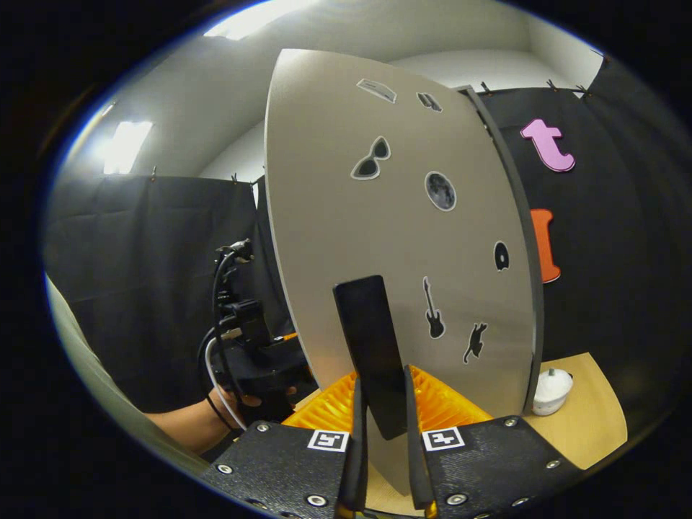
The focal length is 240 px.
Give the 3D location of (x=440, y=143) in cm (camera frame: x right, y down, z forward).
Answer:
(9.0, -13.6, 19.1)

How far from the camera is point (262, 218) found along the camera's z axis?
3.301 feet

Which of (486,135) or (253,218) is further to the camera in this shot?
(253,218)

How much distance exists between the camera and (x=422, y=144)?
0.182 meters

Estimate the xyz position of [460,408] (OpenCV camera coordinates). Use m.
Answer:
(0.052, 0.082, 0.078)

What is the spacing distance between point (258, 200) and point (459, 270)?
3.403 feet

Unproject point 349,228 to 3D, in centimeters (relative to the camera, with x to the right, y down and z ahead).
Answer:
(0.2, -2.4, 15.2)

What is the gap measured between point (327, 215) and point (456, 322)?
0.148 metres

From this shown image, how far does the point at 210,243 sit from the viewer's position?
961 millimetres

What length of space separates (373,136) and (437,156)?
6.8 cm

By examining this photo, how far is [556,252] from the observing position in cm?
41.3

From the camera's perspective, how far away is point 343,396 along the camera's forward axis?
10.7 centimetres

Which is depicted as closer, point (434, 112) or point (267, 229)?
point (434, 112)

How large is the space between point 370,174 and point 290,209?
0.222 feet

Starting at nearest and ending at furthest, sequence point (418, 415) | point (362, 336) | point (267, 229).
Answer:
1. point (418, 415)
2. point (362, 336)
3. point (267, 229)

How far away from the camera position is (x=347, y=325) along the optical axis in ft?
0.405

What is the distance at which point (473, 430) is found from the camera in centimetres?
5.3

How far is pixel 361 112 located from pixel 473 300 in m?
0.221

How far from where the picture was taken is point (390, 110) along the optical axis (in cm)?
17.4

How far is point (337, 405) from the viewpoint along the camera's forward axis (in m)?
0.098

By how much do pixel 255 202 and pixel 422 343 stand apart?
1059 millimetres

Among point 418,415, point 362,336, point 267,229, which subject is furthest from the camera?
point 267,229
